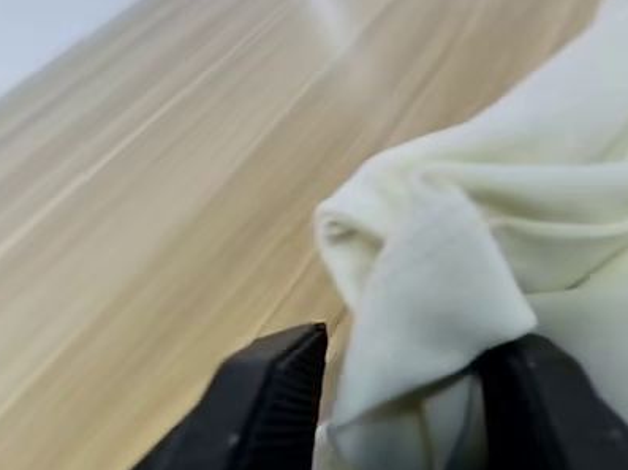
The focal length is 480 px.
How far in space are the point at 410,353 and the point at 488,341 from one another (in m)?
0.013

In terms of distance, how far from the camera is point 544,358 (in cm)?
6.5

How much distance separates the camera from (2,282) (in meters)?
0.249

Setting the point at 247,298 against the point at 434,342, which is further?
the point at 247,298

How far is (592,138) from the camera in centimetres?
10.8

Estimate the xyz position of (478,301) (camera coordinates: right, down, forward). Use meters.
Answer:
(0.027, 0.011, 0.074)

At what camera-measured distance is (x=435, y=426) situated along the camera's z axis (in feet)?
0.266

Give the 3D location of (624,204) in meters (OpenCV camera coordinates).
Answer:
(0.069, -0.007, 0.098)

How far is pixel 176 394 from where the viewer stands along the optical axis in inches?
5.72

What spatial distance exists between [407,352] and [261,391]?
0.025 m

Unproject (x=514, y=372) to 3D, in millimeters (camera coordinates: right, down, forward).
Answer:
(29, 20, 65)

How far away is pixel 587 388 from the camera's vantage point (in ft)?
0.196

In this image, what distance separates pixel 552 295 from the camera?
95 mm

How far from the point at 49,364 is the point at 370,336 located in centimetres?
14.6

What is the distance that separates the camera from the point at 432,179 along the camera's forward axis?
0.300 ft

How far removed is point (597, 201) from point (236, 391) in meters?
0.082

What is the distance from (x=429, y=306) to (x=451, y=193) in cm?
2.0

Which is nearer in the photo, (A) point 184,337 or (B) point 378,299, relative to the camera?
(B) point 378,299

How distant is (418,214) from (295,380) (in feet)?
0.115

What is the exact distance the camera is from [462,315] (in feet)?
0.246
